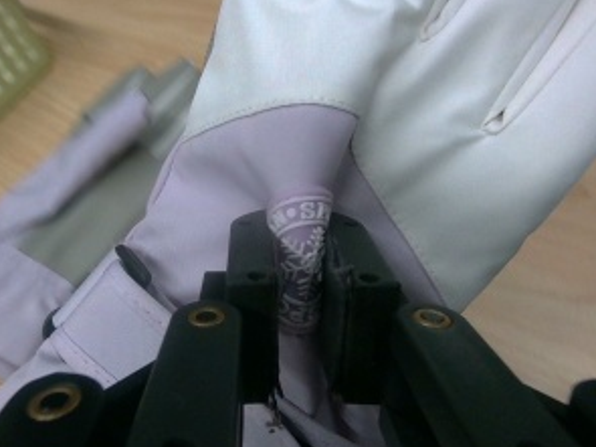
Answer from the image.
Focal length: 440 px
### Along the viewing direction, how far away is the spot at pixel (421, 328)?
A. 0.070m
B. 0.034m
A

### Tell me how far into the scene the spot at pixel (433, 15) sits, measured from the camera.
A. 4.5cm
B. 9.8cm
B

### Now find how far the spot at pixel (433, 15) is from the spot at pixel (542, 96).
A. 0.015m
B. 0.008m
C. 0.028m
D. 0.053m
C

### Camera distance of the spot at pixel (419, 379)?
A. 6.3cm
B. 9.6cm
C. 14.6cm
A

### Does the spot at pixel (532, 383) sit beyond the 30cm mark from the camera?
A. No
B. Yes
A

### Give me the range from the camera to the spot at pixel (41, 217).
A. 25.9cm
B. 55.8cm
A

